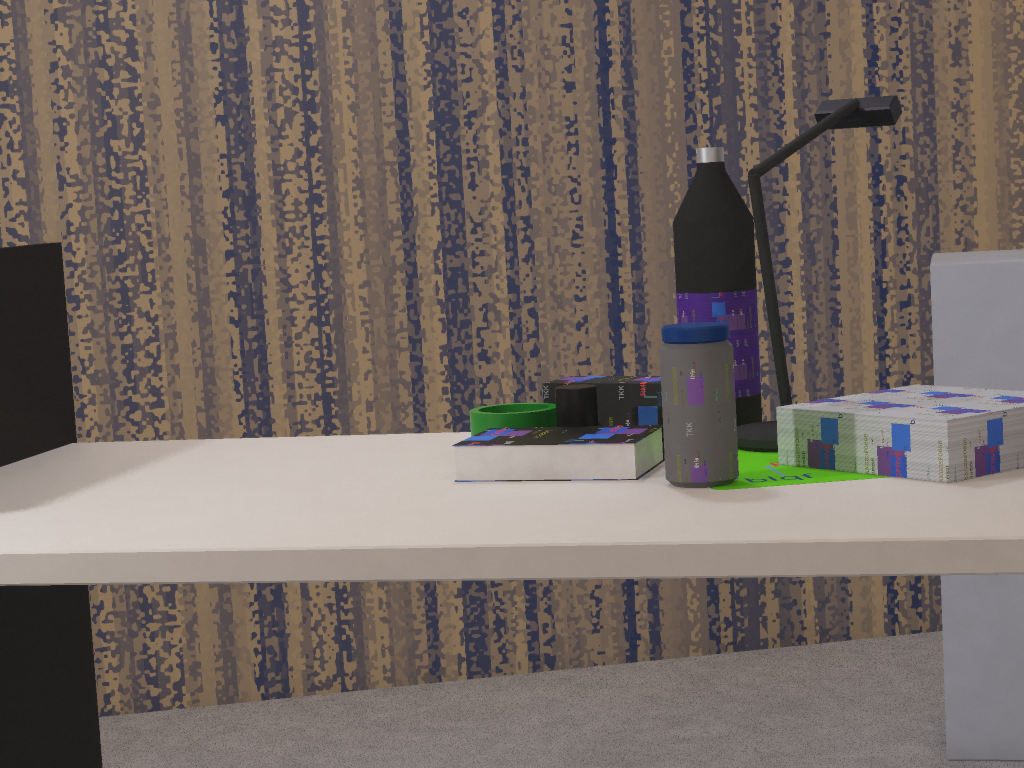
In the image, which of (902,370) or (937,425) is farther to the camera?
(902,370)

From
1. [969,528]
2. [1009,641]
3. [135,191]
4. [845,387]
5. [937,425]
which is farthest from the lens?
[845,387]

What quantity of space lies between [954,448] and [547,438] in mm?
401

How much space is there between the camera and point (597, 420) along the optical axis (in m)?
2.073

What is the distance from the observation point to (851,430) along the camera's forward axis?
187.7 cm

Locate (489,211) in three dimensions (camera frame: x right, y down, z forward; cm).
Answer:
(-4.9, -37.5, 439.1)

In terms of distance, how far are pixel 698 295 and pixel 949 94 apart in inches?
101.38

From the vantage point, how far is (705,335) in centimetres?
182.6

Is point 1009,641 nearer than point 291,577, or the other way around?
point 291,577

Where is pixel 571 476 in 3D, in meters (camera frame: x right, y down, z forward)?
(0.057, 0.089, 1.933)

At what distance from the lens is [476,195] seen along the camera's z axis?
4382mm

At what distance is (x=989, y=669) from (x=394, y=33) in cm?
181.3

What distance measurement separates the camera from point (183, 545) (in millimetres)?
1696

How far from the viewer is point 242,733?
4.136 meters

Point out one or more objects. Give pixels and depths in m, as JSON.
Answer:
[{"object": "book", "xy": [560, 453], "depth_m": 1.934}, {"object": "jar", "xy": [699, 405], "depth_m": 1.829}]

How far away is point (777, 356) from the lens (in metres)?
2.063

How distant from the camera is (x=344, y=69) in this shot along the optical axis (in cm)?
430.3

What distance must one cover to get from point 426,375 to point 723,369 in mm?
2591
